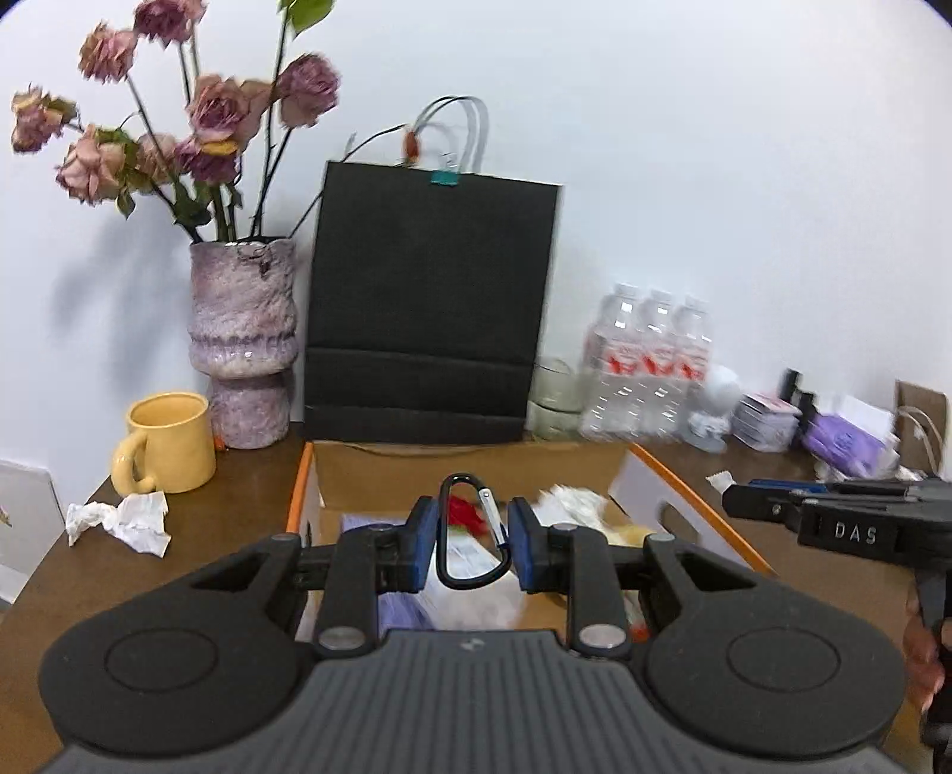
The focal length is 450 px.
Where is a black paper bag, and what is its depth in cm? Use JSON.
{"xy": [432, 303], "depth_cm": 46.1}
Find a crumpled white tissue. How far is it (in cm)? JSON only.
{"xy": [121, 520], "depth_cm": 29.2}
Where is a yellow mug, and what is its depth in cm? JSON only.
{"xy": [166, 443], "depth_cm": 35.4}
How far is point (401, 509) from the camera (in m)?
0.42
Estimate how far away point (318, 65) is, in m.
0.30
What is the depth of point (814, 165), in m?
0.56
